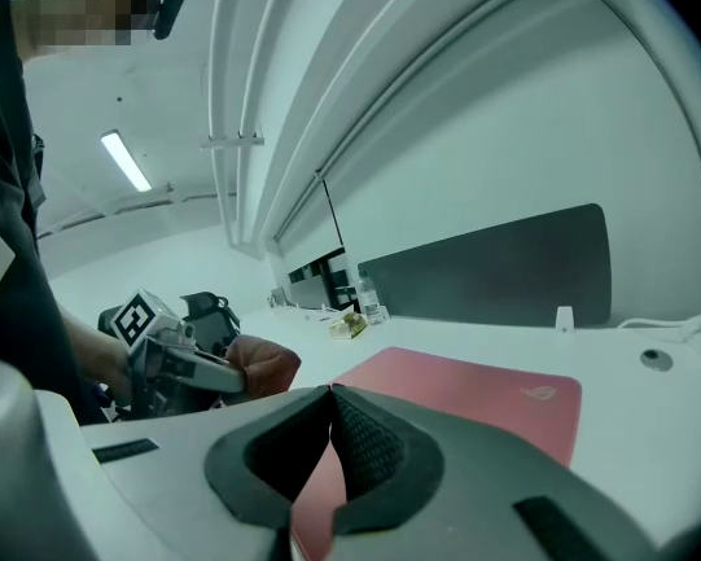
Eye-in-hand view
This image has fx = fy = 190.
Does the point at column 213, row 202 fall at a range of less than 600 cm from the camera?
yes
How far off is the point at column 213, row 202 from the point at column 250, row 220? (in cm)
130.8 cm
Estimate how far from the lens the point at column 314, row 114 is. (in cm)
91.8 cm
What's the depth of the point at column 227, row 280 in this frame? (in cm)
284.5 cm
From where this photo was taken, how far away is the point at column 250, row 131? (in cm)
100.0 cm
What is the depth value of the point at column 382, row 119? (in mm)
815 mm
